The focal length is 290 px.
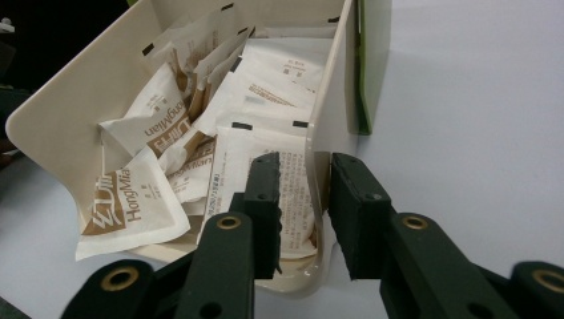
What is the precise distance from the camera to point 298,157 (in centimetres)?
14.0

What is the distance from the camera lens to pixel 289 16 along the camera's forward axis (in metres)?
0.18

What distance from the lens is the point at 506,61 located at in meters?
0.23

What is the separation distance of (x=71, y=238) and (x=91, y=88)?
0.454ft

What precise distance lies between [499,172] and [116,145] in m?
0.23

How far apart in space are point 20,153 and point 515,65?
48.6cm

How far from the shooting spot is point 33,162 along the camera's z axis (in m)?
0.30

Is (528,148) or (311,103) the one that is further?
(528,148)

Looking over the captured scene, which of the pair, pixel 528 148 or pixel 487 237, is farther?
pixel 528 148

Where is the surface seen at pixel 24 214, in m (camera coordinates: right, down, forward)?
(-0.227, 0.048, 0.254)

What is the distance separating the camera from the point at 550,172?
0.545 ft

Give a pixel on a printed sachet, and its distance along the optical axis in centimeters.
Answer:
[293,193], 12.6 centimeters

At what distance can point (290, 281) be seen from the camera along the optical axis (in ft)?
0.31

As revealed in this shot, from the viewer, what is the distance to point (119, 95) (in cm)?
16.6

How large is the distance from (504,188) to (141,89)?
225mm

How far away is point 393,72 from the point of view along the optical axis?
0.26 meters

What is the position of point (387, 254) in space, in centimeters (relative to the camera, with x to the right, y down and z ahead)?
(2.7, 2.4, 7.3)

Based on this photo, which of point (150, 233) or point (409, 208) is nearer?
point (150, 233)

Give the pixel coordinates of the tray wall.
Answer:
(326, 133)
